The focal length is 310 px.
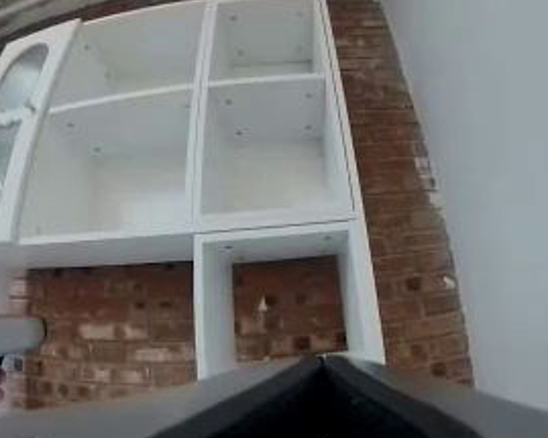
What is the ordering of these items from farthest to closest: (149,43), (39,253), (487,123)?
(149,43), (39,253), (487,123)

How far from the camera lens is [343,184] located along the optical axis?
0.54 metres

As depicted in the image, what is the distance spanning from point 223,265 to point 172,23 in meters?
0.69

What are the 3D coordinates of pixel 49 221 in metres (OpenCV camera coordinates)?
(-0.534, 0.008, 0.670)

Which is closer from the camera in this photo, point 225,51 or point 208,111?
point 208,111

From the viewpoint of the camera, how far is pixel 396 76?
0.95 m

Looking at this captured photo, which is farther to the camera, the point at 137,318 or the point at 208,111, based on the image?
the point at 137,318

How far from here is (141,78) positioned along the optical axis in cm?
96.3

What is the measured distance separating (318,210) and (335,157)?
0.13 meters

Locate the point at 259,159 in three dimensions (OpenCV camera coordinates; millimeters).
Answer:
(-40, -160, 832)

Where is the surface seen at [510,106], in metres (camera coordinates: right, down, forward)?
(0.442, -0.214, 0.459)

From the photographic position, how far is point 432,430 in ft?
0.18

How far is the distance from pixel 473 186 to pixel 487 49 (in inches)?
12.30

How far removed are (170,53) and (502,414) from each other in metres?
1.07

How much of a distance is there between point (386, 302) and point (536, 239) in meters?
0.41

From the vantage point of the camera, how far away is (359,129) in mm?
901

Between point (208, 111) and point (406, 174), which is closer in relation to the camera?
point (208, 111)

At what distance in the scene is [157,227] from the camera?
1.782 feet

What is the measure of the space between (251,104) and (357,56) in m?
0.56

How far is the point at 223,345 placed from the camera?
1.942ft

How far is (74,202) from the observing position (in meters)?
0.76

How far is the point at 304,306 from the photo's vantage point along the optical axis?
769 millimetres

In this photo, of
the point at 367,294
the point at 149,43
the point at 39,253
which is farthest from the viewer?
the point at 149,43
